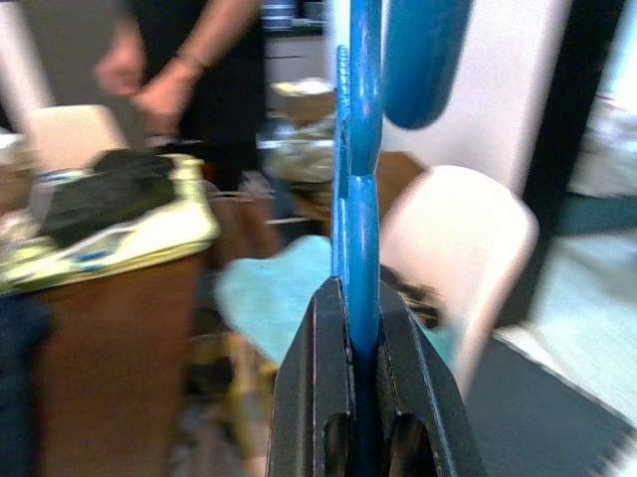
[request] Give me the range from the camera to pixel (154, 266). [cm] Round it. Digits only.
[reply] 51
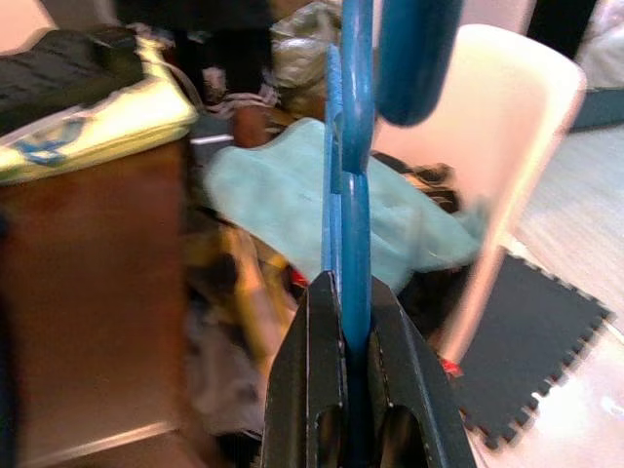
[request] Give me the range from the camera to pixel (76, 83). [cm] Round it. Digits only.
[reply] 43
